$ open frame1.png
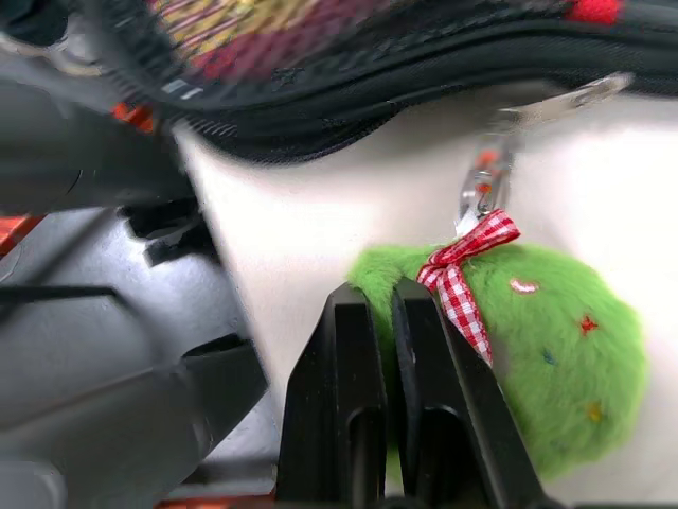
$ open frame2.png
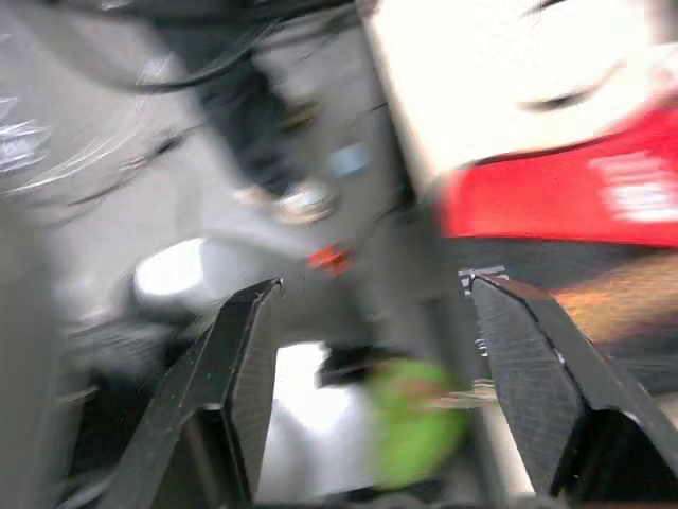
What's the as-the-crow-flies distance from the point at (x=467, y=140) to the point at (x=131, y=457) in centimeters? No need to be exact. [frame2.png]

20

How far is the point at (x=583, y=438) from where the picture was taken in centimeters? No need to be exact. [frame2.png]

6

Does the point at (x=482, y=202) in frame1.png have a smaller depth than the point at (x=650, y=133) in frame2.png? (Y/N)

Y

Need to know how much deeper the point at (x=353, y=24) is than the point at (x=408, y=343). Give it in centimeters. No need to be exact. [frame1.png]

3

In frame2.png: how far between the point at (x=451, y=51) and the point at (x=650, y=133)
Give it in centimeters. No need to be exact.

11

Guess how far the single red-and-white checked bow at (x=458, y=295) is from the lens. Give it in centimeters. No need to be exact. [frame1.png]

9

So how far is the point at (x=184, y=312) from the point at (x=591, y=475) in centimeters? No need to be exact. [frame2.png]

31

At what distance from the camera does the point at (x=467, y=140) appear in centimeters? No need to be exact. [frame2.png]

21

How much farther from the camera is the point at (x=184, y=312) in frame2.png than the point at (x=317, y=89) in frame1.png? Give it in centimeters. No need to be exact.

23

